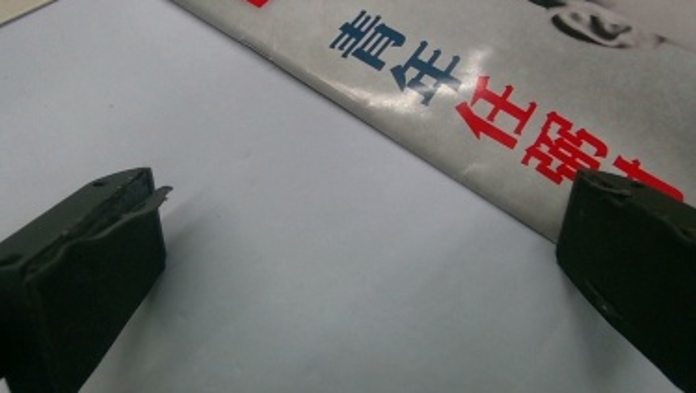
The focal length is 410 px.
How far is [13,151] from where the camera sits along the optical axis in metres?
0.104

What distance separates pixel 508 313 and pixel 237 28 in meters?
0.108

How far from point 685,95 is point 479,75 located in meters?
0.056

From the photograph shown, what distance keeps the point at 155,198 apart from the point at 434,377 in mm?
70

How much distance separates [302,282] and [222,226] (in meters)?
0.024

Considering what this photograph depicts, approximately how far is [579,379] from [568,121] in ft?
0.207

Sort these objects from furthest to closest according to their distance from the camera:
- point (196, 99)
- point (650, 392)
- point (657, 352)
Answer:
1. point (196, 99)
2. point (650, 392)
3. point (657, 352)

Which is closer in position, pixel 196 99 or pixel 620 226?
pixel 620 226

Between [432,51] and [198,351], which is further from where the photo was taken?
[432,51]

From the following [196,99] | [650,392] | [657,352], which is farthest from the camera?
[196,99]

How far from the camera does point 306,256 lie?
9.6 centimetres

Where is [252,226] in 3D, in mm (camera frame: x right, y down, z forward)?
(-24, 7, 98)

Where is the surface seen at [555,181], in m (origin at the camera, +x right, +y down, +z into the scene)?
(0.052, -0.004, 0.103)

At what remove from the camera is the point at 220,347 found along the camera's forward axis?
8.8cm

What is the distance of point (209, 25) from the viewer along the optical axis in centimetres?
12.1

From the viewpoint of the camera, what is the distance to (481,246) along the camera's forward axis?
0.098 metres

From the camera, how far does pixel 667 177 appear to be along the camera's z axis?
103mm

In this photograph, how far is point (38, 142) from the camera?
10.5cm

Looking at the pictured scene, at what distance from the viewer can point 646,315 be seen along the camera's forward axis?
2.68 inches

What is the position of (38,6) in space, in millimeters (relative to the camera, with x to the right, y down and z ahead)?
(-98, -60, 122)

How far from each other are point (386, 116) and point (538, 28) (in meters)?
0.055

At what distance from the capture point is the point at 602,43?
0.389ft
